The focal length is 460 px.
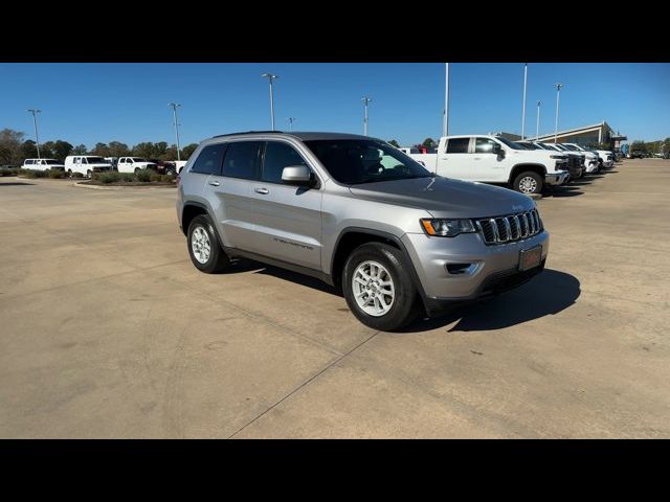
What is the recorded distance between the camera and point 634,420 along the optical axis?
2.70 metres

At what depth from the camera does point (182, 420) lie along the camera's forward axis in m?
2.76

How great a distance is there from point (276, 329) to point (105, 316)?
1818 mm

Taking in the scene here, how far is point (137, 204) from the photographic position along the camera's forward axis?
1552cm

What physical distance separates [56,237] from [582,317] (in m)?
9.21

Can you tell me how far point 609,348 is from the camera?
12.1 ft

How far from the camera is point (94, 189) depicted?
77.5ft

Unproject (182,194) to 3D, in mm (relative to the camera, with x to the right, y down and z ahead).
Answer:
(-2057, -770, 6184)

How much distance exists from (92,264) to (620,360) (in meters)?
6.67

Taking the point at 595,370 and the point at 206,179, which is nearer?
the point at 595,370

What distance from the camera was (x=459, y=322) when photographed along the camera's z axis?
423 cm

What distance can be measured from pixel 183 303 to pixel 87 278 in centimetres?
196

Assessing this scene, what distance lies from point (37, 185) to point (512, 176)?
93.9 feet

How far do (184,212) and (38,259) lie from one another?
9.21ft

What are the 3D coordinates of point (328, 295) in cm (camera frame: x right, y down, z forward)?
(-8, 49, 509)

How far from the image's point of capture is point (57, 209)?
14.1 m

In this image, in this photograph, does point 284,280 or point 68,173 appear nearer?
point 284,280

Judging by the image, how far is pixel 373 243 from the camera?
396cm

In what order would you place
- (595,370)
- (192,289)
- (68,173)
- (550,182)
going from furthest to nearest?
(68,173), (550,182), (192,289), (595,370)

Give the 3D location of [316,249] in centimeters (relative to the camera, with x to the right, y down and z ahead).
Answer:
(-18, -2, 441)

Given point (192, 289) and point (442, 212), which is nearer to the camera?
point (442, 212)

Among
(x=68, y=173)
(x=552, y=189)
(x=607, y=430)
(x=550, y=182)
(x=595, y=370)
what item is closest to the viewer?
(x=607, y=430)

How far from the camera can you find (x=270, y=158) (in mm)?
5062
